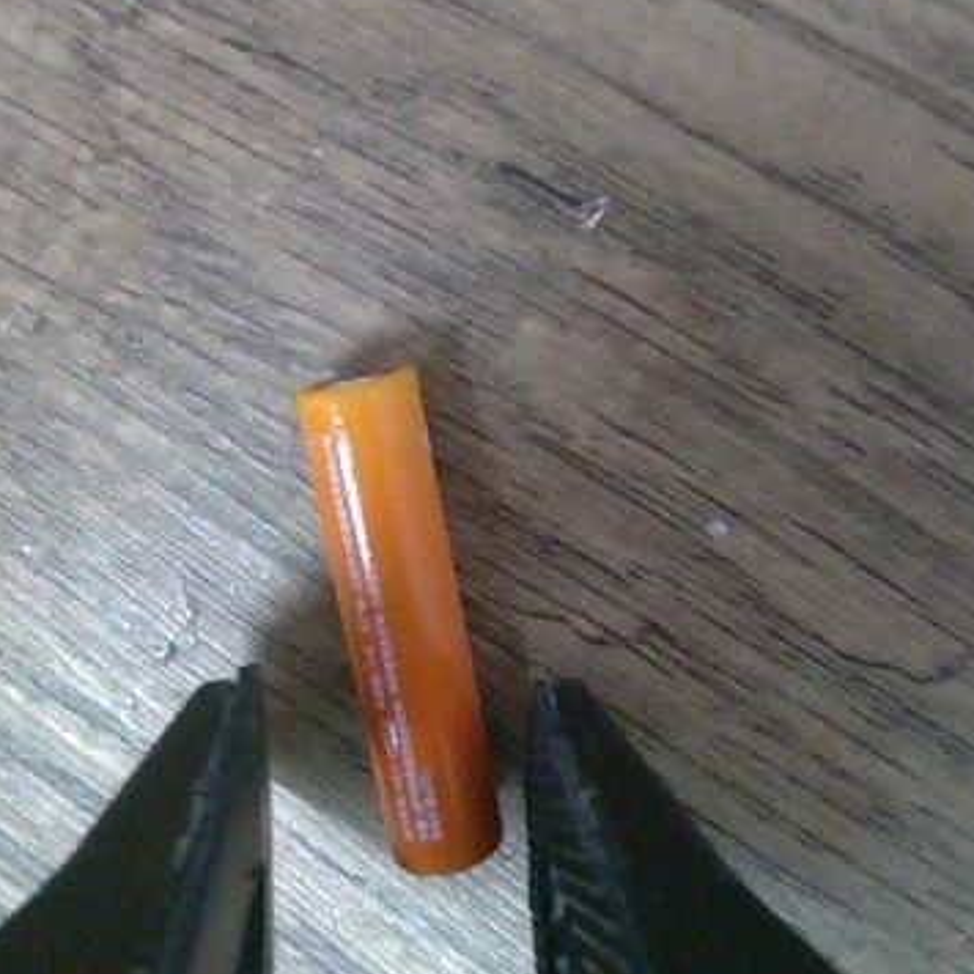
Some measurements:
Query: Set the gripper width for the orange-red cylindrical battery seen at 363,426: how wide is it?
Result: About 0.010m
